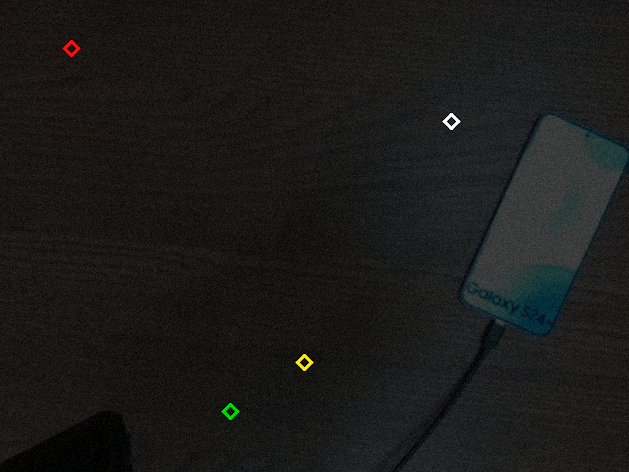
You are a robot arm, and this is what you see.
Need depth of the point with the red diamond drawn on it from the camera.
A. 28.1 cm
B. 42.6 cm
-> B
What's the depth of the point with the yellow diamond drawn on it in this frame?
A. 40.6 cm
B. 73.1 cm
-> A
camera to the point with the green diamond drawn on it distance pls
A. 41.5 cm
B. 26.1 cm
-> A
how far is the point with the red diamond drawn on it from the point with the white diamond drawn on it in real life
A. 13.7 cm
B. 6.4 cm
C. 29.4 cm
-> C
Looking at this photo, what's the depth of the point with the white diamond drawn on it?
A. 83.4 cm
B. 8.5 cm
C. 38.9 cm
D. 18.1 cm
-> C
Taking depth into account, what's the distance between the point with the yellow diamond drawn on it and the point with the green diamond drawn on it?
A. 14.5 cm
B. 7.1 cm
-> B
